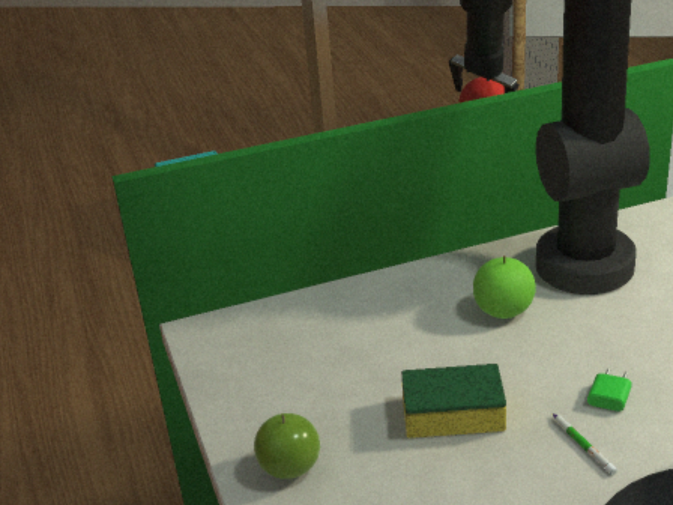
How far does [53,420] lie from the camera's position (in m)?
2.420

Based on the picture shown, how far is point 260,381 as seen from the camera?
1.216 meters

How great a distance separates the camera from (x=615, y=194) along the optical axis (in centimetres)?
127.1

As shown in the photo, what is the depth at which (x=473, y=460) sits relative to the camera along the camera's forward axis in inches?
42.44

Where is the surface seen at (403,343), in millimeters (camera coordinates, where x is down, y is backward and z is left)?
(106, -1254, -78)

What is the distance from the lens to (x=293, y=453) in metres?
1.043

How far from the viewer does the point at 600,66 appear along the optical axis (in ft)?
3.875

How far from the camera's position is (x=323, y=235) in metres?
1.482

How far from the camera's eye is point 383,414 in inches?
45.29

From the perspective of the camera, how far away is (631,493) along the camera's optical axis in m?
1.002
